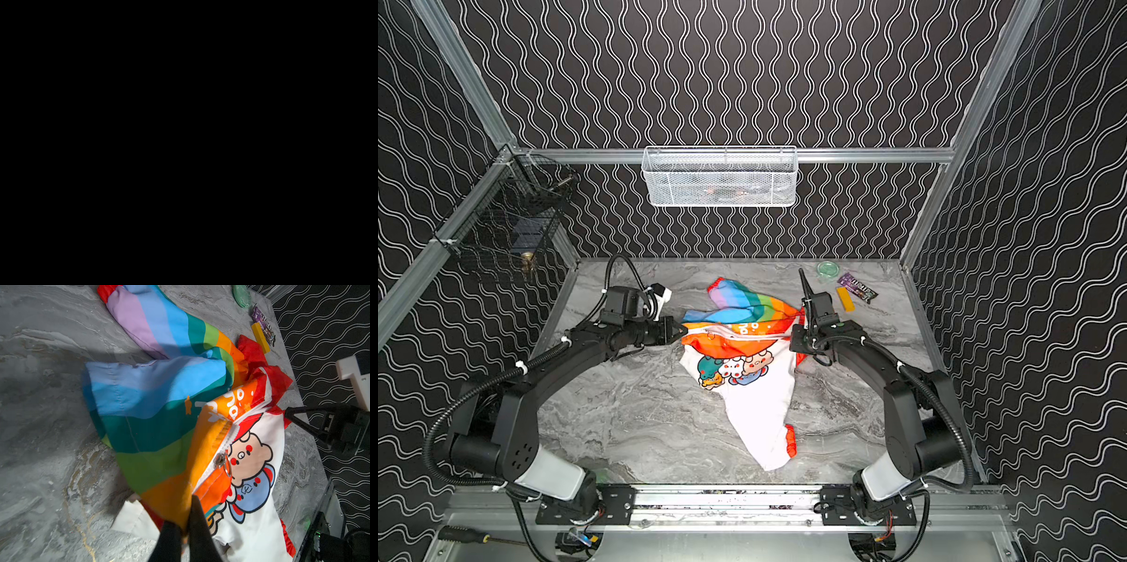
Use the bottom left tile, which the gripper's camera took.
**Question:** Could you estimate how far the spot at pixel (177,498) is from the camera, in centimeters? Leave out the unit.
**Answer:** 8.3

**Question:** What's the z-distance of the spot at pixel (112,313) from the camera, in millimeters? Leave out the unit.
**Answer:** 210

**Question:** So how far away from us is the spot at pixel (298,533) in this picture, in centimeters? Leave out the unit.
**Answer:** 41.0

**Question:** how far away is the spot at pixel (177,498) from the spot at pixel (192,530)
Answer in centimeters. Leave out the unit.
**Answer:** 1.7

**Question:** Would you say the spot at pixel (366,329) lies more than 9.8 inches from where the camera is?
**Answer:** yes

